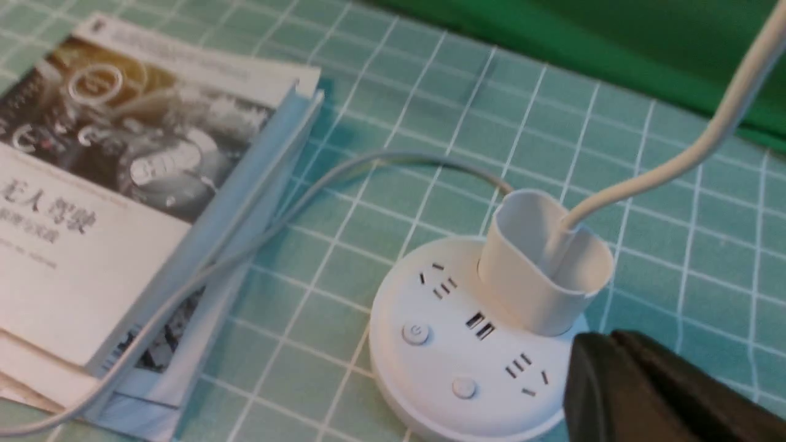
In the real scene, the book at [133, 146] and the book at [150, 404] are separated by seven inches, point to point.
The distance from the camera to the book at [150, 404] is thirteen inches.
